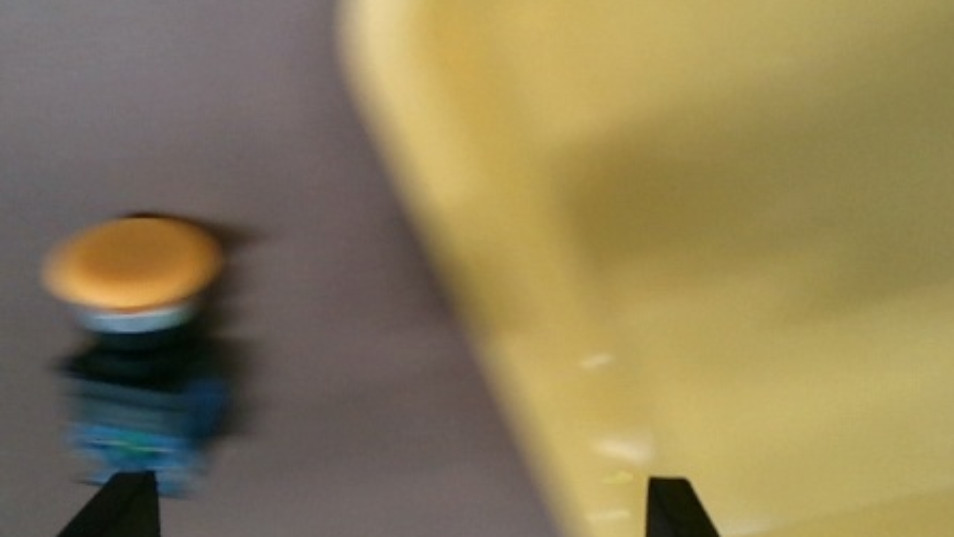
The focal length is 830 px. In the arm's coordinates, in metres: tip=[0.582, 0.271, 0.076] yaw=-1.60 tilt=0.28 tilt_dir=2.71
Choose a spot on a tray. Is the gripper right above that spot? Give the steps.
Tray: at (803, 212)
Where the gripper would land: (457, 304)
Offset right in the image ≈ 0.091 m
Offset up in the image ≈ 0.032 m
Image right, in the arm's axes = (cos(yaw), sin(yaw)) = (cos(-1.60), sin(-1.60)) = (-0.029, -1.000)
Image up, in the arm's axes = (-sin(yaw), cos(yaw)) = (1.000, -0.029)
Move = offset right × image right + offset up × image up = 0.091 × (-0.029, -1.000) + 0.032 × (1.000, -0.029) = (0.029, -0.092) m
New position = tip + move = (0.582, 0.271) + (0.029, -0.092) = (0.611, 0.179) m
Distance to move = √(0.029² + (-0.092)²) = 0.096 m
Lined up (within 0.02 m)? 0.096 ≥ 0.02, so no
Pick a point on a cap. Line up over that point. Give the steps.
Cap: at (133, 272)
Where the gripper would land: (457, 304)
Offset right in the image ≈ -0.084 m
Offset up in the image ≈ 0.017 m
Image right, in the arm's axes = (cos(yaw), sin(yaw)) = (cos(-1.60), sin(-1.60)) = (-0.029, -1.000)
Image up, in the arm's axes = (-sin(yaw), cos(yaw)) = (1.000, -0.029)
Move = offset right × image right + offset up × image up = -0.084 × (-0.029, -1.000) + 0.017 × (1.000, -0.029) = (0.019, 0.084) m
New position = tip + move = (0.582, 0.271) + (0.019, 0.084) = (0.601, 0.355) m
Distance to move = √(0.019² + 0.084²) = 0.086 m
Lined up to begin with (within 0.02 m)? 0.086 ≥ 0.02, so no
